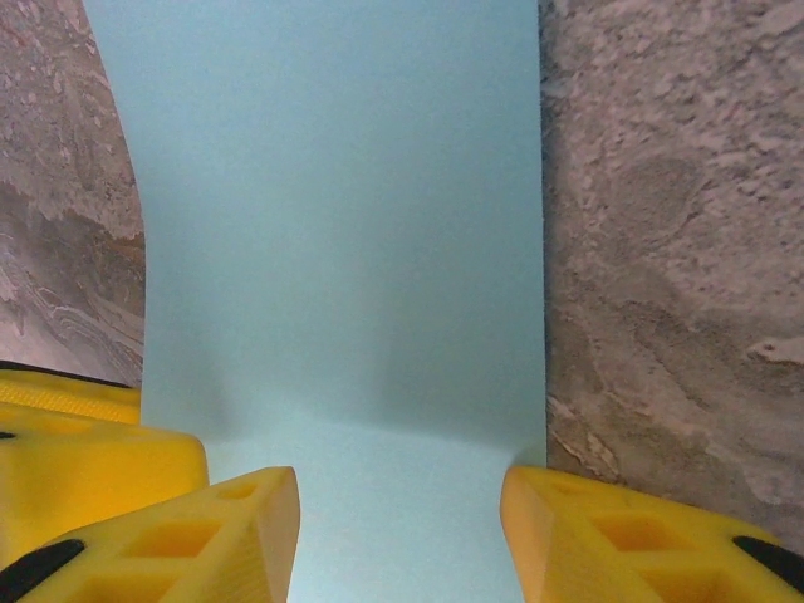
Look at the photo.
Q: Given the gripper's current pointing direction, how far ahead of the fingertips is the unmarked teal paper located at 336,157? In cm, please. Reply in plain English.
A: The along-axis distance from the fingertips to the unmarked teal paper located at 336,157 works out to 2.4cm.
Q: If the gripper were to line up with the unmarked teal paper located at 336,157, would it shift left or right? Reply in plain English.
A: In the photo, the unmarked teal paper located at 336,157 is found to the left of the gripper.
